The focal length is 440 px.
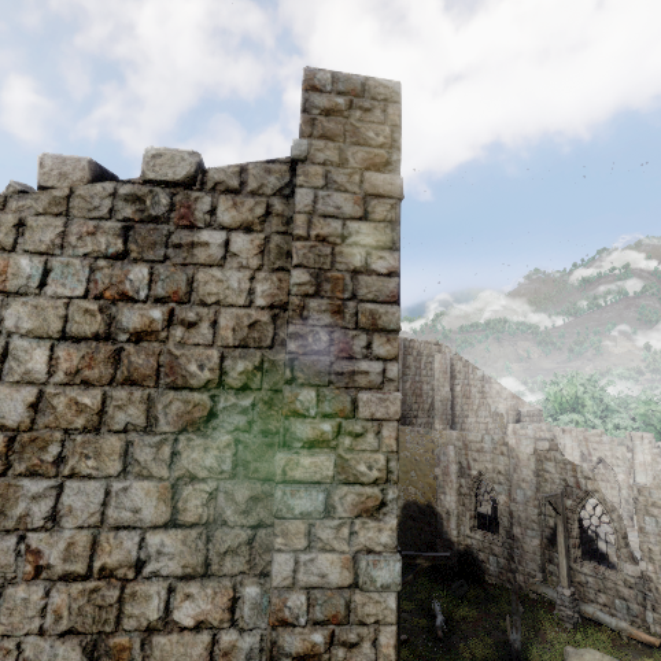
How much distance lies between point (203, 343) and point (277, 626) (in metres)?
2.94

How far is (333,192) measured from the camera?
5197 mm

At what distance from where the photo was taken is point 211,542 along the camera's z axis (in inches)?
194

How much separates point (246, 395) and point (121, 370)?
54.8 inches

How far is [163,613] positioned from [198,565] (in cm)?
52

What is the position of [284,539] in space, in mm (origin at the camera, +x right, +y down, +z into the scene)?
(-460, 2106, 4745)

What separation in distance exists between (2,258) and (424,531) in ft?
85.8

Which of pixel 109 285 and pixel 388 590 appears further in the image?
pixel 109 285

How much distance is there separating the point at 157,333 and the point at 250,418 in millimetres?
1432

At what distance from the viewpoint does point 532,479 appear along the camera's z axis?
2104cm

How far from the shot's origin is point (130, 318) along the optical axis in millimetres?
5074

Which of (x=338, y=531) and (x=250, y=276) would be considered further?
(x=250, y=276)

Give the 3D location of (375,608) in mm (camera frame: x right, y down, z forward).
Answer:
(465, 2795, 4766)

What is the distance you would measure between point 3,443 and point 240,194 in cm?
369

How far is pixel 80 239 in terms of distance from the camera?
16.7ft

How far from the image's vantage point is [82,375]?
496 centimetres

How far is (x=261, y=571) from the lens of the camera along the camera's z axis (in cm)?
496

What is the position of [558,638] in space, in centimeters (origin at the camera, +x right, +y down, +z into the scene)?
(829, 1102, 1679)

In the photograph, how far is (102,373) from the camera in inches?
196

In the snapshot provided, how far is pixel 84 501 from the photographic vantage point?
4.84 metres
